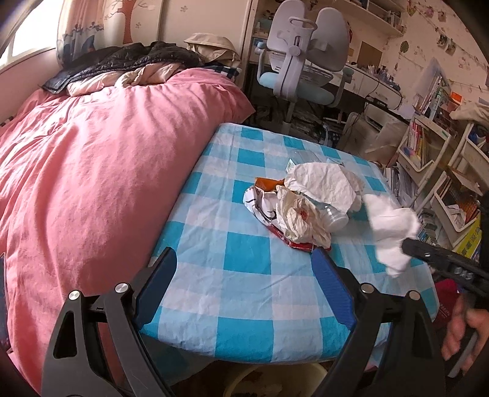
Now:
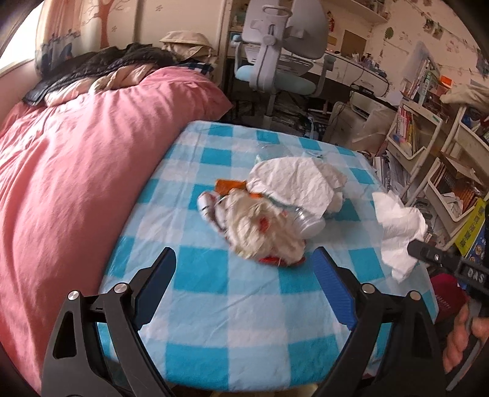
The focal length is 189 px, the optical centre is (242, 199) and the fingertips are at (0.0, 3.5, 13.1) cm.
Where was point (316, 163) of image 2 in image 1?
[342, 169]
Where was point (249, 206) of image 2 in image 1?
[293, 200]
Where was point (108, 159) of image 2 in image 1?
[154, 150]
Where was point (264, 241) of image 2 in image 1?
[307, 228]
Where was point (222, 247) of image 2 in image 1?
[265, 234]
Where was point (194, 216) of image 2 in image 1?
[237, 208]
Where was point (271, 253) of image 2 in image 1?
[310, 239]
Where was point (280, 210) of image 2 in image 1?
[314, 206]
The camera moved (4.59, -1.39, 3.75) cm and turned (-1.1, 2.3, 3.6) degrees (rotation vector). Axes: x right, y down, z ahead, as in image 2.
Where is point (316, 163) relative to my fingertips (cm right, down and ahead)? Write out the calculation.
In image 1: (342, 169)
Lens distortion: too large to triangulate
Depth ≈ 24.1 cm
Right of the camera ≈ 10.1 cm
Down from the camera ≈ -4.9 cm
Offset = (right, down, depth) - fingertips = (10.1, -4.9, 24.1) - (0.0, 3.5, 13.1) = (10.1, -8.4, 11.0) cm
If I closed now, would that point be between the fingertips? no
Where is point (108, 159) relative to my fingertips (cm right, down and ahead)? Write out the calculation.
In image 1: (154, 150)
Lens distortion: too large to triangulate
Depth ≈ 23.0 cm
Right of the camera ≈ -20.4 cm
Down from the camera ≈ -6.0 cm
Offset = (right, down, depth) - fingertips = (-20.4, -6.0, 23.0) - (0.0, 3.5, 13.1) = (-20.4, -9.5, 9.9) cm
If I closed now, would that point be between the fingertips? no
